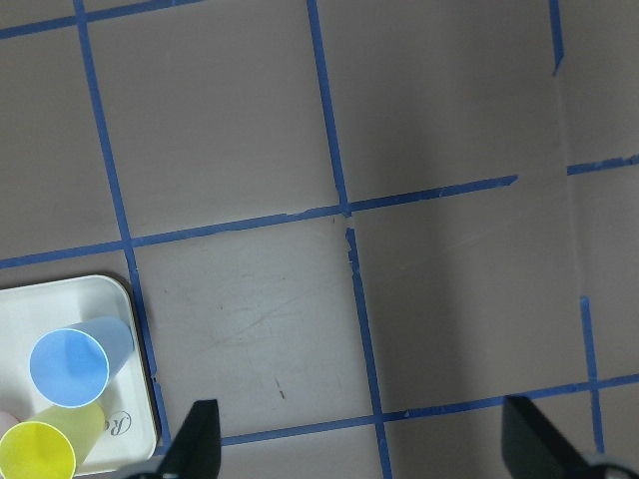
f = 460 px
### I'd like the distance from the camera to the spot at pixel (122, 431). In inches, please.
20.4 in

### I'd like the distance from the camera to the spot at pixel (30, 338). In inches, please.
20.0 in

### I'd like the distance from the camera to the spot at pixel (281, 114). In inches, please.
19.0 in

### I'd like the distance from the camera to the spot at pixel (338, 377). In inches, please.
20.2 in

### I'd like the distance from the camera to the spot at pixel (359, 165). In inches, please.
19.2 in

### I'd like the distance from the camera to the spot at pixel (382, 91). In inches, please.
18.9 in

